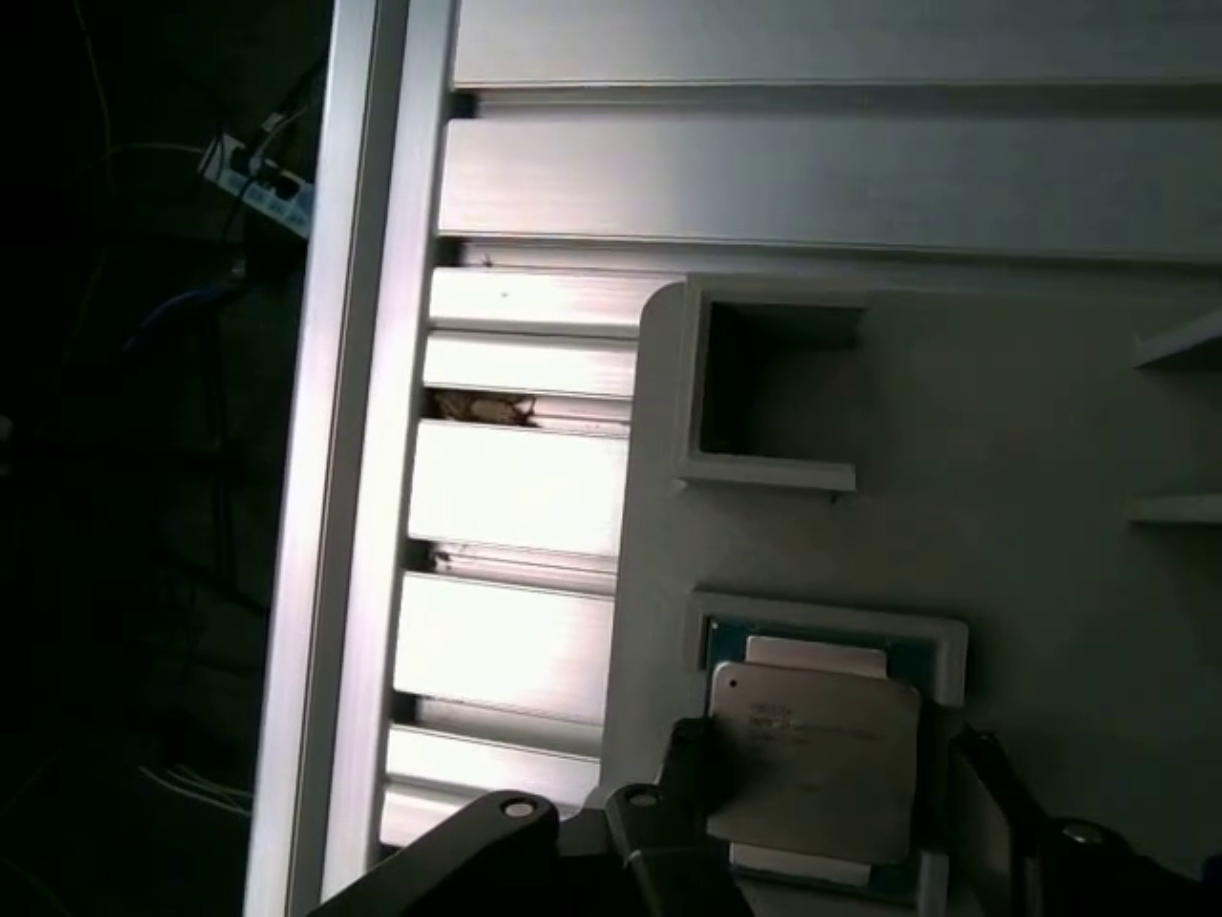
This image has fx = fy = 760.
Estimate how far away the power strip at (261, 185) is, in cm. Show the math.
Actual size ≈ 6.2 cm
Opposite edges: (250, 205), (275, 162)
Size in the image = √((275 - 250)² + (205 - 162)²) = 50 px
Depth = focal length · actual size / size in the image = 760 · 6.2 / 50 = 94.2 cm
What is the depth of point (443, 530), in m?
0.190
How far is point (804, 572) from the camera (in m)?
0.163
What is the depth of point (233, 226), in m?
0.966
